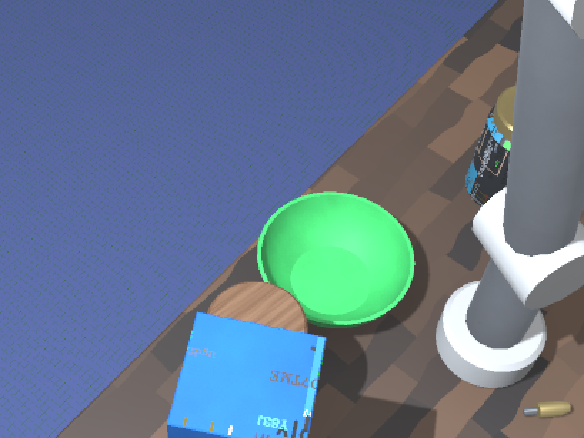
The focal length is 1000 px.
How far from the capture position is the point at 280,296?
0.631 meters

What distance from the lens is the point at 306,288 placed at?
783mm

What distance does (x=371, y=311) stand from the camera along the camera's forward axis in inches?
30.03

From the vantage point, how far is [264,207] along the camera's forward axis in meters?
1.821

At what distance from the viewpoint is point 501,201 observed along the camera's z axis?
2.109 ft

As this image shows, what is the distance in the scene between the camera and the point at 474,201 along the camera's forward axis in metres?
0.850

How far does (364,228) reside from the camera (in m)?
0.802

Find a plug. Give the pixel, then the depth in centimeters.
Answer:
(549,408), 73.2 centimeters

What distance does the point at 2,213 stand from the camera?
1770 mm
